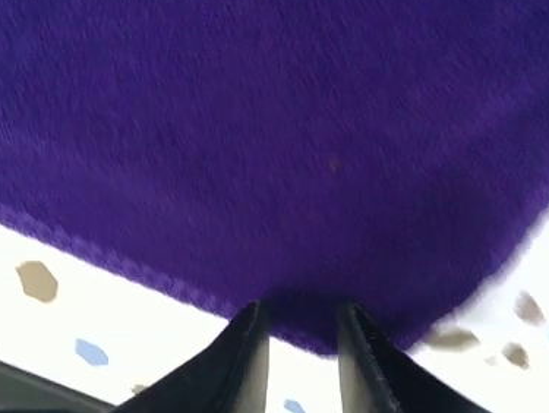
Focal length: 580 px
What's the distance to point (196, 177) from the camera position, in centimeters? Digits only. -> 14.1
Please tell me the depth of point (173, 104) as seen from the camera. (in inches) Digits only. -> 5.2
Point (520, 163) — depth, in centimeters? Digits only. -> 12.0
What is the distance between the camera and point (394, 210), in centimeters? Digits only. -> 13.4
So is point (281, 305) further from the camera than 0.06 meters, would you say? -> yes
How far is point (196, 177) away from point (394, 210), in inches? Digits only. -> 1.9
